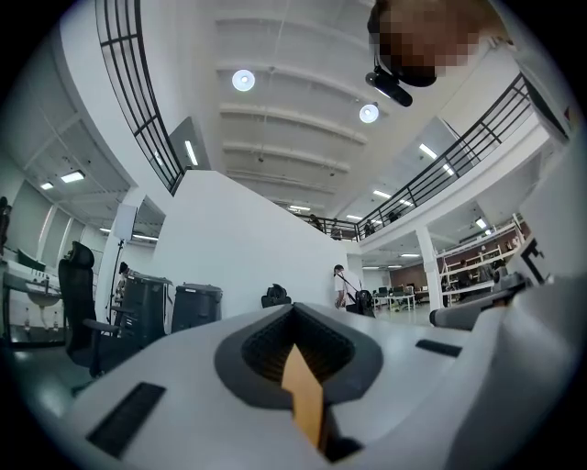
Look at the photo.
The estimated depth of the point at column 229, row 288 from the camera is 2.22 m.
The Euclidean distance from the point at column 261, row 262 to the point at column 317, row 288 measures 1.24 m.
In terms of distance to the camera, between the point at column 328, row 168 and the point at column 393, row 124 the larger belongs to the point at column 328, row 168.
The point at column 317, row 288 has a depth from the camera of 2.69 m.
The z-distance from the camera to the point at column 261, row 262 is 2.57 m.
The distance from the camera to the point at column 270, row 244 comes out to 2.75 m.
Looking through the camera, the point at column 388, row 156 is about 4.16 m away.
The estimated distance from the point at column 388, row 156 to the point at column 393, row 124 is 1.20 m.
